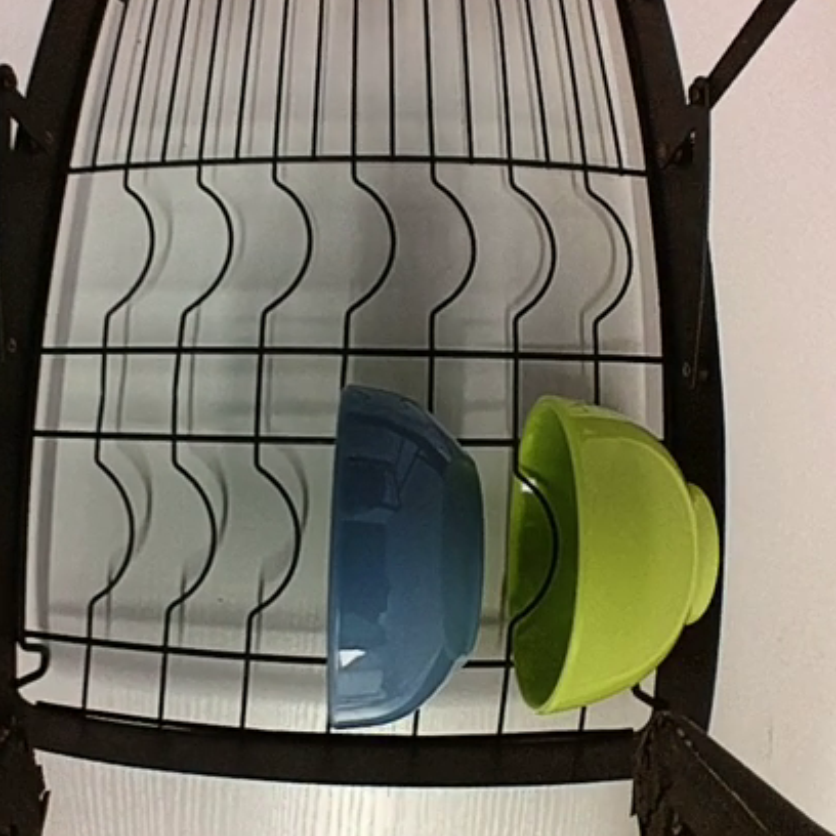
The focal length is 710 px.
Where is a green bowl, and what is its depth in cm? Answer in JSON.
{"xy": [611, 533], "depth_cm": 18.8}
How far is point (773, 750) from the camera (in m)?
0.278
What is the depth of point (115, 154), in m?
0.331
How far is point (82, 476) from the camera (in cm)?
31.2
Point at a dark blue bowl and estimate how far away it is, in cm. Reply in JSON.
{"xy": [406, 490], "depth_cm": 19.7}
